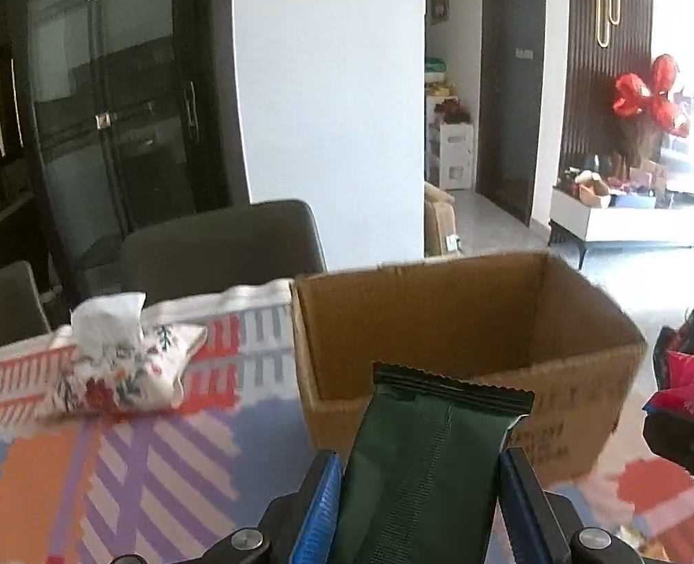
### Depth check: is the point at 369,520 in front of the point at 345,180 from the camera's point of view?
Yes

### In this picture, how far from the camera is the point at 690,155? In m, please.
The depth is 2.24 metres.

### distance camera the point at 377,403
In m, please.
About 0.13 metres.

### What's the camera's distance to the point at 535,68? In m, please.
2.39 metres from the camera.

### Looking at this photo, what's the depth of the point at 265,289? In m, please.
It's about 0.65 metres away.

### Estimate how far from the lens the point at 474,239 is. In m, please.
The depth is 2.61 metres.

